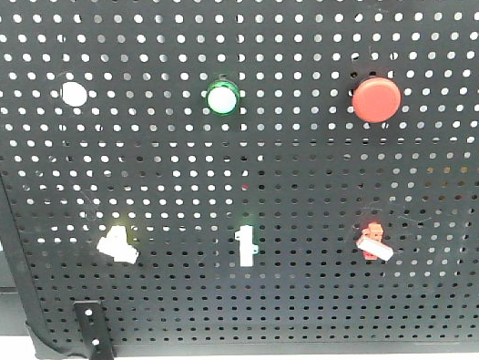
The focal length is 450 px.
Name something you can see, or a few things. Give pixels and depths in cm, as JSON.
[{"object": "black perforated pegboard panel", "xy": [222, 140], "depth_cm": 40.3}]
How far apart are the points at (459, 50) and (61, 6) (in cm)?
32.2
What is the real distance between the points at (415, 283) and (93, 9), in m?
0.41
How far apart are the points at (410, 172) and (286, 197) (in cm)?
11.9
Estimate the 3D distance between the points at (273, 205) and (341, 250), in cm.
8.9
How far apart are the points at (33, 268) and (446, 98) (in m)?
0.44
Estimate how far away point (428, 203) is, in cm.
44.0
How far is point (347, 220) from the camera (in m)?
0.44
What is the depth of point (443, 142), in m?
0.41
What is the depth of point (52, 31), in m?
0.36
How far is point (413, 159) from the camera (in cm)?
41.5
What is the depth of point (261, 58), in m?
0.37
